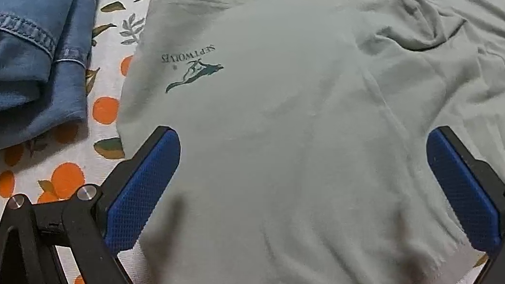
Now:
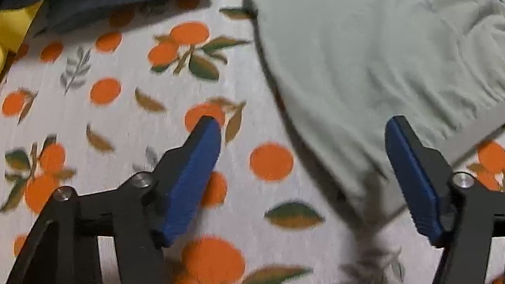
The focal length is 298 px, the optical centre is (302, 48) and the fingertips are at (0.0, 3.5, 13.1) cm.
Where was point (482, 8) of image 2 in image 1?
[451, 82]
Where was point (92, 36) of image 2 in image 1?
out of view
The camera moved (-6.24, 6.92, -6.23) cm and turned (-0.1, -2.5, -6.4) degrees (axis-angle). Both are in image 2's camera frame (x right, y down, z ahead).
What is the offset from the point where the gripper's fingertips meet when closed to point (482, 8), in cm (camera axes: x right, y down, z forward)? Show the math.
Match in image 1: (451, 82)
Lens distortion: too large to triangulate
Depth ≈ 24.0 cm
Right of the camera ≈ 16.8 cm
Down from the camera ≈ -3.7 cm
From the fingertips = (right, down, depth) - fingertips = (16.8, -3.7, 24.0) - (0.0, 3.5, 13.1) = (16.8, -7.2, 10.9) cm
Is that point where the fingertips would close? no
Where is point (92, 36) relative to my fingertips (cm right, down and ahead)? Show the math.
Match in image 1: out of view, so can't triangulate
Depth ≈ 17.1 cm
Right of the camera ≈ -14.7 cm
Down from the camera ≈ -0.8 cm
From the fingertips = (right, down, depth) - fingertips = (-14.7, -0.8, 17.1) - (0.0, 3.5, 13.1) = (-14.7, -4.3, 4.0) cm
Is that point where the fingertips would close? no
